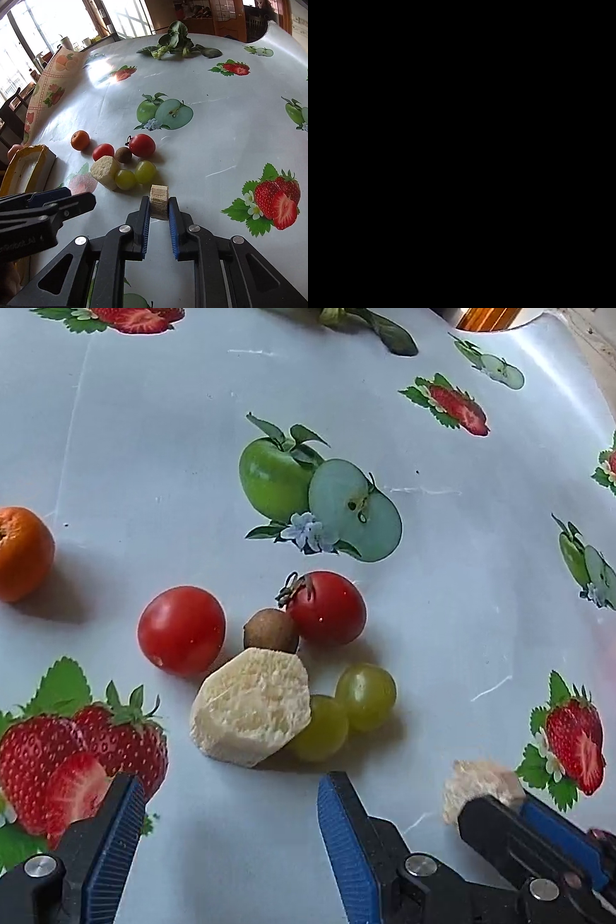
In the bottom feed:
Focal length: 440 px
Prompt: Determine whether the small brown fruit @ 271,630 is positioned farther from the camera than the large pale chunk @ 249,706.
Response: yes

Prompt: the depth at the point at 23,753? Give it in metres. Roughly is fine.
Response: approximately 0.12 m

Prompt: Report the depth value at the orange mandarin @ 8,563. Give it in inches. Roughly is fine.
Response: approximately 5 in

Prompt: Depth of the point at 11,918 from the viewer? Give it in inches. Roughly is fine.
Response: approximately 2 in

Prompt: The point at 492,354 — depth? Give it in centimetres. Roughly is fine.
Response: approximately 43 cm

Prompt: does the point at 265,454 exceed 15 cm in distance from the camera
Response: yes

